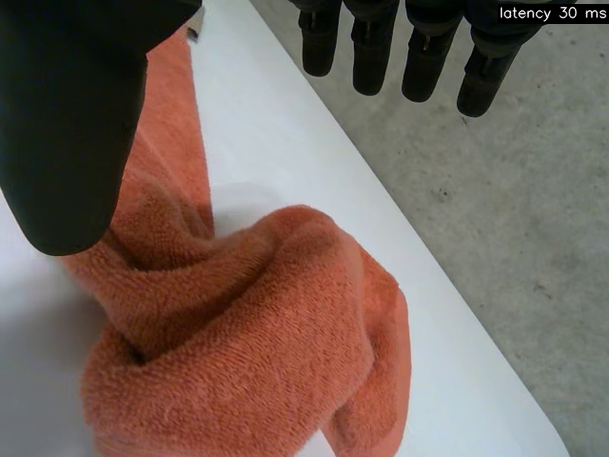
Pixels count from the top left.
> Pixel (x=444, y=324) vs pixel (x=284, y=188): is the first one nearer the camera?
no
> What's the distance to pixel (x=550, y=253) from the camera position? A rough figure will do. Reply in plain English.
Pixel (x=550, y=253) sits about 556 mm away.
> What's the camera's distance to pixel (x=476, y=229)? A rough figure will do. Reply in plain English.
That's 605 mm.
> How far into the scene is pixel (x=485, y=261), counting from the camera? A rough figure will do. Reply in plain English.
It's about 605 mm away.
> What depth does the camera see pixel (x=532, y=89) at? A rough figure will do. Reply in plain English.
About 535 mm from the camera.
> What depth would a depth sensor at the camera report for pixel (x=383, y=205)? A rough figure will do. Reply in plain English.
608 mm.
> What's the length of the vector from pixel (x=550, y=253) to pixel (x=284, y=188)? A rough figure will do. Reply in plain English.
That's roughly 420 mm.
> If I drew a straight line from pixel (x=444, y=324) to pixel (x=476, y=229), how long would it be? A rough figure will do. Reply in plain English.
roughly 174 mm
